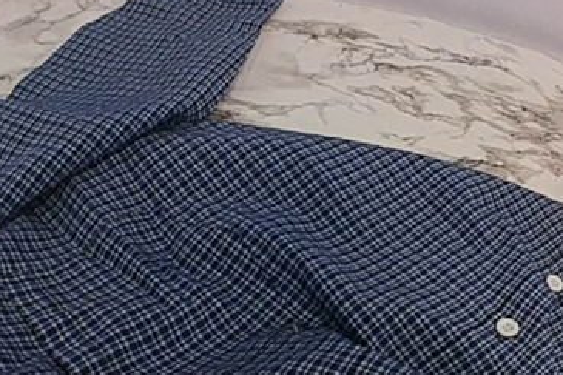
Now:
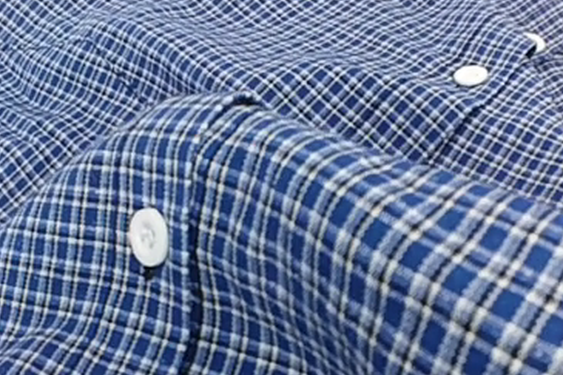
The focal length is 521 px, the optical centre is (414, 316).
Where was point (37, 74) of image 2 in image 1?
[189, 246]
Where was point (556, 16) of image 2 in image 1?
out of view
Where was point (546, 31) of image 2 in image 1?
out of view
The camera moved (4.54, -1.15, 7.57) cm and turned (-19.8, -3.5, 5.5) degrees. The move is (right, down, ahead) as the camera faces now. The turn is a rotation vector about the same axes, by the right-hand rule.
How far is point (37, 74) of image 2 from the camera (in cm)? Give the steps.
Same point in image 1: (189, 246)
Lens distortion: too large to triangulate
Estimated depth ≈ 15.9 cm
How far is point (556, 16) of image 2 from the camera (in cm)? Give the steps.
Same point in image 1: out of view, so can't triangulate
Estimated depth ≈ 22.9 cm
